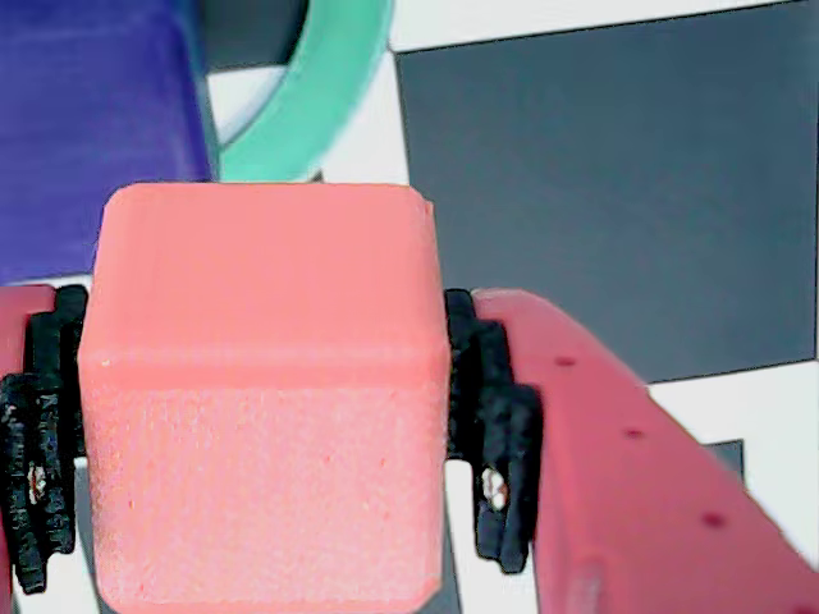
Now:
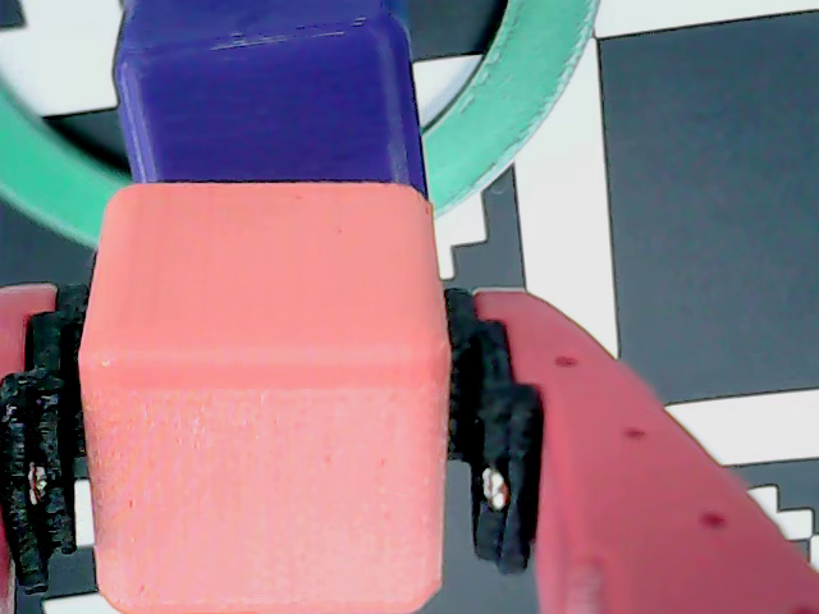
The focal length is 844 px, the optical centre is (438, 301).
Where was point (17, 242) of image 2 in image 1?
out of view
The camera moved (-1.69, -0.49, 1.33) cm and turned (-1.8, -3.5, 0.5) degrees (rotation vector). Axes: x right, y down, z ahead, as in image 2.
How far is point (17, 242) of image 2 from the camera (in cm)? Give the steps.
In image 1: out of view, so can't triangulate
Depth by eye ~ 9.2 cm
